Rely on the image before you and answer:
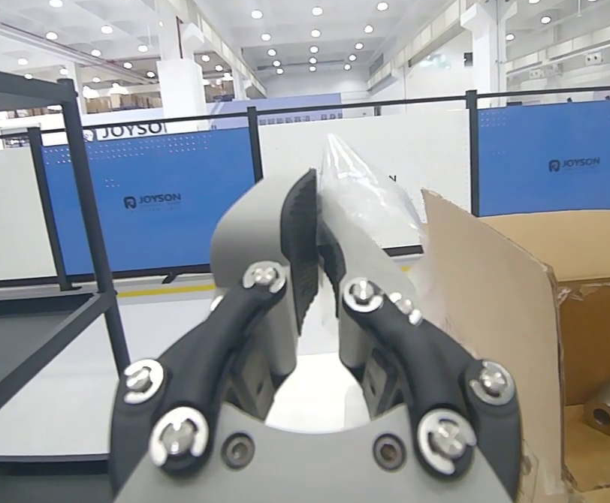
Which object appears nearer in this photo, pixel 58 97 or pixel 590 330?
pixel 590 330

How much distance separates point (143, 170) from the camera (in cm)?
236.5

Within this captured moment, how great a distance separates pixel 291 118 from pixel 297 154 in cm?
32.8

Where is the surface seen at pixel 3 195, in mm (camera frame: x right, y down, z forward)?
(-2070, -372, 2397)

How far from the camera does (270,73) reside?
6.97 metres

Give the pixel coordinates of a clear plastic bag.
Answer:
(354, 192)

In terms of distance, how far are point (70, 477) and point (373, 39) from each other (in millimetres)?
7868

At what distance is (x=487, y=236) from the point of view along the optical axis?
0.22 metres

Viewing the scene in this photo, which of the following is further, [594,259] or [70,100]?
[70,100]

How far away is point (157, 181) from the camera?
238.4cm

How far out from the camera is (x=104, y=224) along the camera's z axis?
2474 millimetres

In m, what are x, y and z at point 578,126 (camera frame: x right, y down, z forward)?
(1.875, -0.841, 2.262)

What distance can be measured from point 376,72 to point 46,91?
296.38 inches

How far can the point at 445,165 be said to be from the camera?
2.36 metres

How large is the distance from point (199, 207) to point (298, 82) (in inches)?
220.21

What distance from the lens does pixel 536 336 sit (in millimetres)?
183

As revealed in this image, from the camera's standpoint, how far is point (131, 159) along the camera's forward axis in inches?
92.27

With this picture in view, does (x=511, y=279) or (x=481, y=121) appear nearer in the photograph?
(x=511, y=279)
